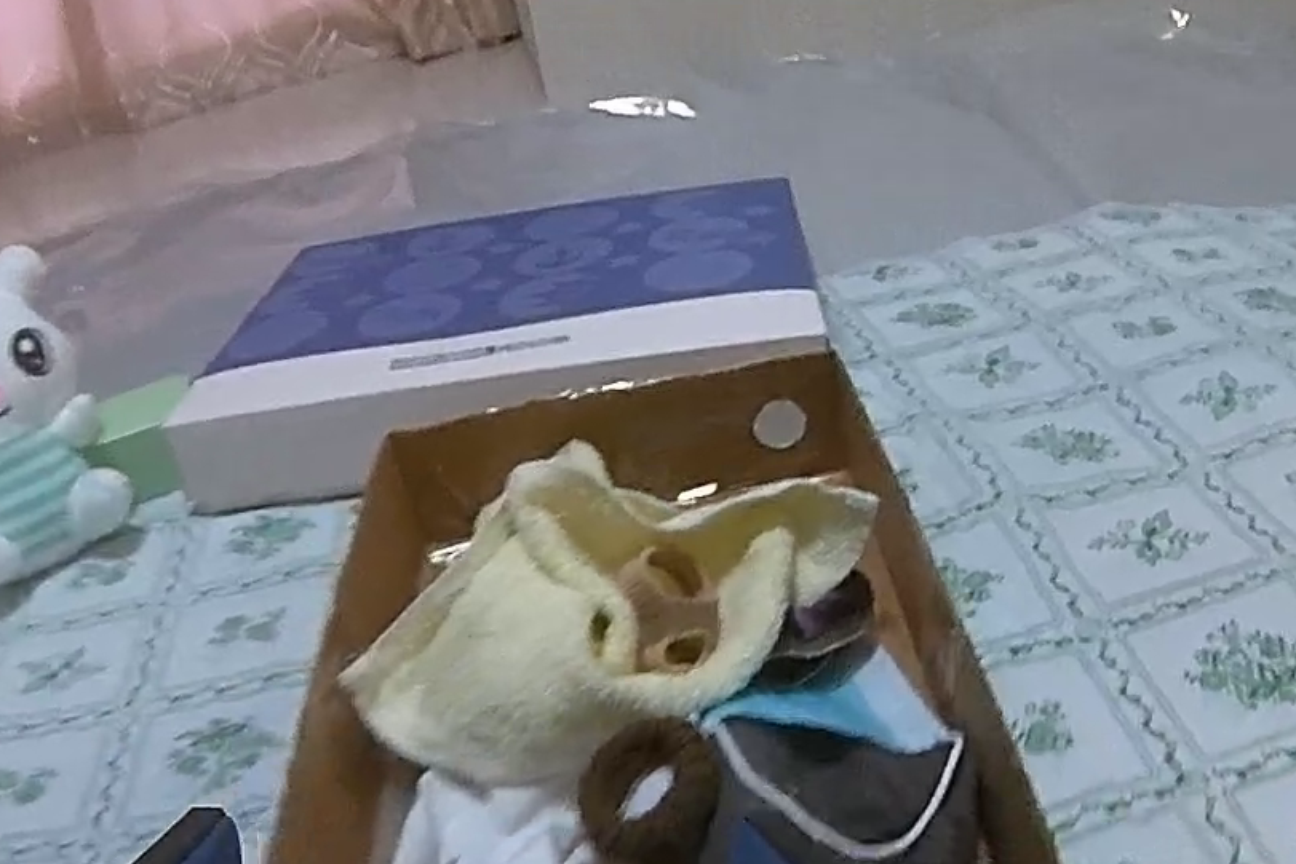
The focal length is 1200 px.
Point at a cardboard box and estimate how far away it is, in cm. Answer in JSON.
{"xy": [456, 318], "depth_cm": 67.2}
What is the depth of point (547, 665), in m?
0.374
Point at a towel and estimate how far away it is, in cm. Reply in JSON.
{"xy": [500, 679], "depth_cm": 38.5}
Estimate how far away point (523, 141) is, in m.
1.202
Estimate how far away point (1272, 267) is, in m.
0.627
